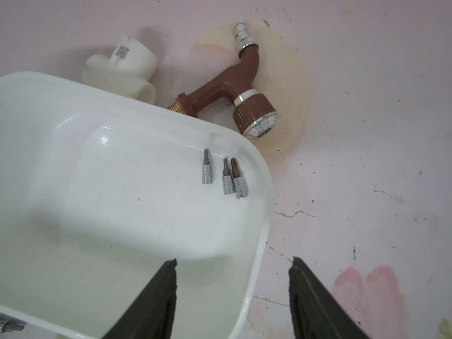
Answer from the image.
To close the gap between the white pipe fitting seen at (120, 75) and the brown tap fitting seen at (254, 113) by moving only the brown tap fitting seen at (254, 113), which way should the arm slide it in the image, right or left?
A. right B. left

B. left

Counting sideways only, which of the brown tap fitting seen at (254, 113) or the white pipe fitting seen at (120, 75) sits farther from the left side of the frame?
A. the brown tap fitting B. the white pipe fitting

A. the brown tap fitting

